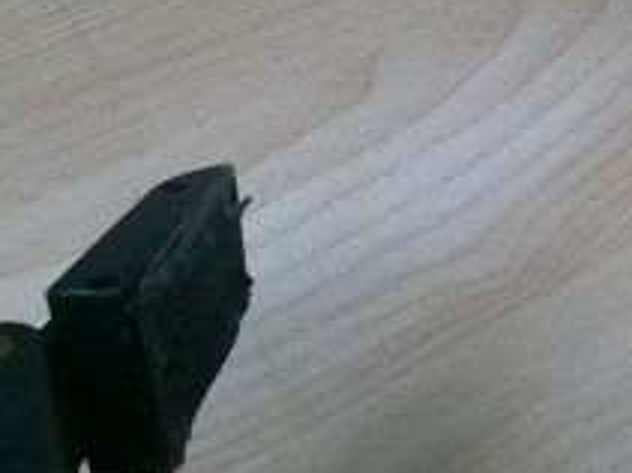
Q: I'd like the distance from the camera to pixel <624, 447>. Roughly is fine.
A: 131 mm
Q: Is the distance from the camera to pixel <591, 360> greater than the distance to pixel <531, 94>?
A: No
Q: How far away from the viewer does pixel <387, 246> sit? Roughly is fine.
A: 158 mm
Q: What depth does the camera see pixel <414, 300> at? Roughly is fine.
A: 151 mm
